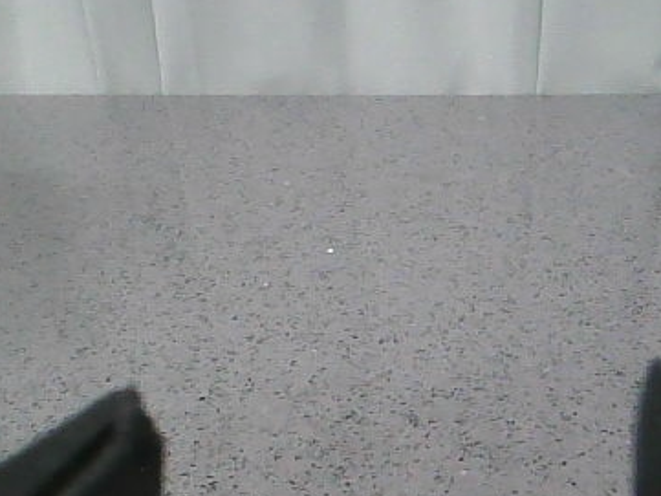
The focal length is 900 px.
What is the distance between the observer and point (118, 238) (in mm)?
558

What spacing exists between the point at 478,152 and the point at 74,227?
0.913 ft

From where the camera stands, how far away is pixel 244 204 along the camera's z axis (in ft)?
1.94

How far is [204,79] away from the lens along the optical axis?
0.78 meters

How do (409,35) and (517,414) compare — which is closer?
(517,414)

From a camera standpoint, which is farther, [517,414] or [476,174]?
[476,174]

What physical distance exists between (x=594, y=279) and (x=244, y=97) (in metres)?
0.40

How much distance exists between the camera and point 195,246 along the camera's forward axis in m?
0.54

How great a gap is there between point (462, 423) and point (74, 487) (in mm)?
303

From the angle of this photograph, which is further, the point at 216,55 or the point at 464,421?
the point at 216,55

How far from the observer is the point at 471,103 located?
737 millimetres

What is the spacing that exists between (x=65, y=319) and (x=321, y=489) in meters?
0.19

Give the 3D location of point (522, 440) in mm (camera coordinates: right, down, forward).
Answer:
(80, 80, 368)

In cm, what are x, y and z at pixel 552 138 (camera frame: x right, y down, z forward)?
(16.5, -8.2, 65.9)

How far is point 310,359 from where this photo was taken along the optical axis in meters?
0.43

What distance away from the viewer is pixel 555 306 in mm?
456

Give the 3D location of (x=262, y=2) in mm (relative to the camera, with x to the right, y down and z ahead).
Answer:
(-54, -199, 742)

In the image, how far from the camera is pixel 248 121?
72.7 cm

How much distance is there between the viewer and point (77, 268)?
52.9cm

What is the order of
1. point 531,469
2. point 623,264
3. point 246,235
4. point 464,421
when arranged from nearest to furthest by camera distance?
point 531,469 < point 464,421 < point 623,264 < point 246,235

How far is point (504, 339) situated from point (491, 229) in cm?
11.9

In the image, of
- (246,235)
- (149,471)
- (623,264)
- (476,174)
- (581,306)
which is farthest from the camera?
(476,174)

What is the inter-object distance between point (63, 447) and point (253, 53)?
27.29 inches
